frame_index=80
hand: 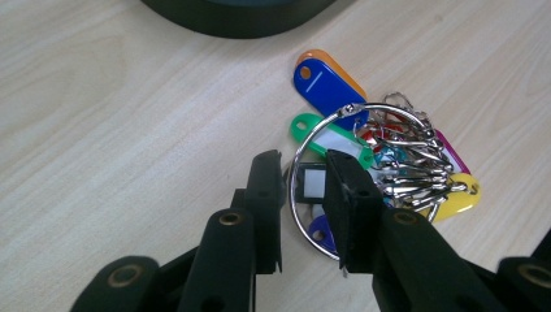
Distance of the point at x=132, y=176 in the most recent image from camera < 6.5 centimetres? No
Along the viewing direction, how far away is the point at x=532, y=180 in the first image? ~18.5 centimetres
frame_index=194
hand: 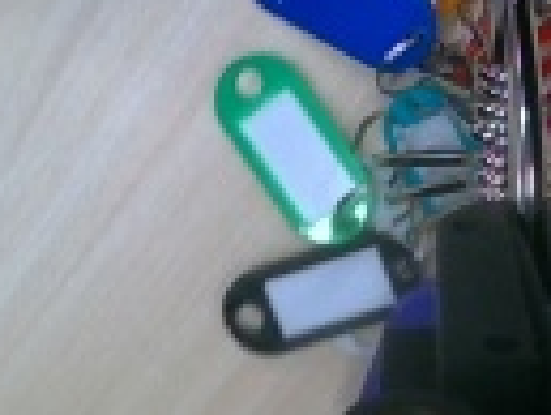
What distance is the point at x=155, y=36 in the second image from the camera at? ~21.8 centimetres
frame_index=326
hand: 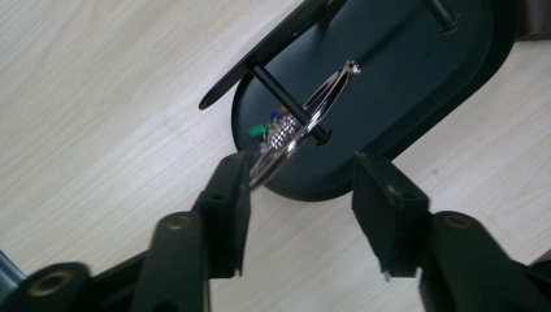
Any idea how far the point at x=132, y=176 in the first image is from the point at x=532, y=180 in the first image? ~24.4 centimetres
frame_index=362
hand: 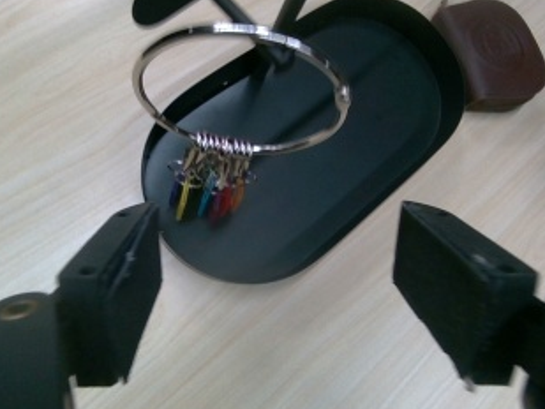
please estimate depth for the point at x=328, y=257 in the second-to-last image ~30.2 centimetres
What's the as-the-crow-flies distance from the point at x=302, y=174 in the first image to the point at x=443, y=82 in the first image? ~11.7 centimetres
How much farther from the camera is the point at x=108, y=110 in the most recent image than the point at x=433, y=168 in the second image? 7.7 centimetres
